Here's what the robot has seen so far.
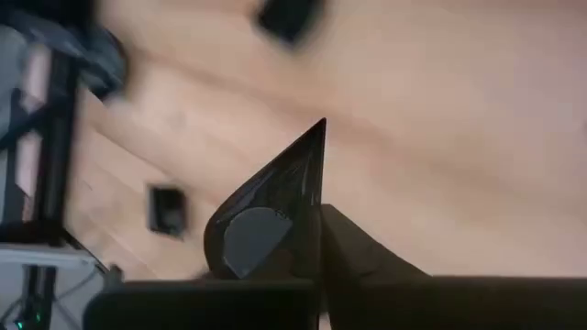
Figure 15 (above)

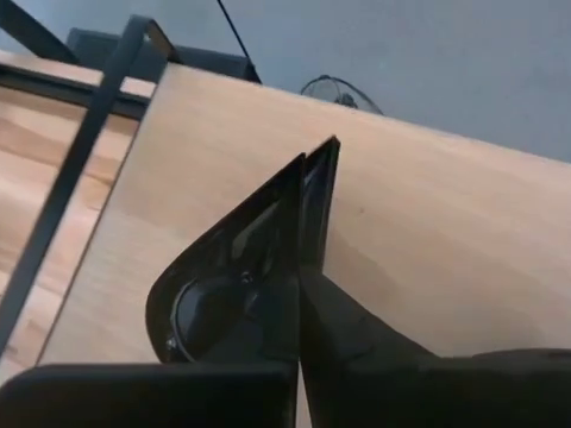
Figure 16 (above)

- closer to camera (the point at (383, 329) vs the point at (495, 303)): the point at (383, 329)
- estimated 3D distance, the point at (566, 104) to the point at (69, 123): 111.4 centimetres
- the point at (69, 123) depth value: 38.0 centimetres
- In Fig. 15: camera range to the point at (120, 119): 42.0 centimetres
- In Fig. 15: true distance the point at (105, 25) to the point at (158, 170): 23.2 centimetres
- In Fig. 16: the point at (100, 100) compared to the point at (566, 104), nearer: the point at (100, 100)
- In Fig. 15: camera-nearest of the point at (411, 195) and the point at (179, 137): the point at (411, 195)
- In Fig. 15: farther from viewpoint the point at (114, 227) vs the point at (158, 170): the point at (114, 227)
